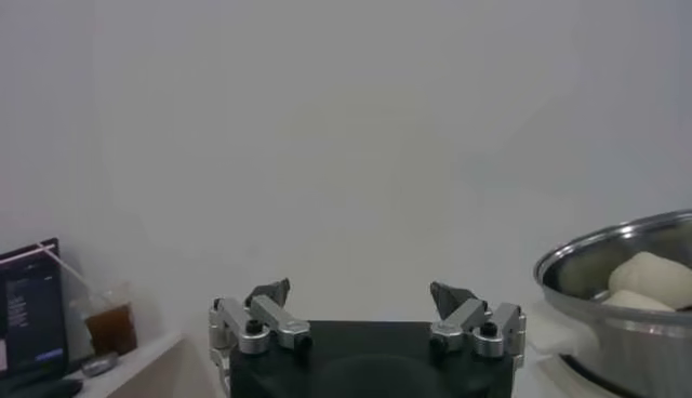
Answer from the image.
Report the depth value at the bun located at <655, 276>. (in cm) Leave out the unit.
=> 37
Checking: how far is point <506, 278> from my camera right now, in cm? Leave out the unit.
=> 64
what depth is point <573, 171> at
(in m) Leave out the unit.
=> 0.62
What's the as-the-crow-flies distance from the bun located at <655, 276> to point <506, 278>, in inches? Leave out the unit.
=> 11
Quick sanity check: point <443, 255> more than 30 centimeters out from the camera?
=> Yes.
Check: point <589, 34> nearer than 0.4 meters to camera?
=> No.
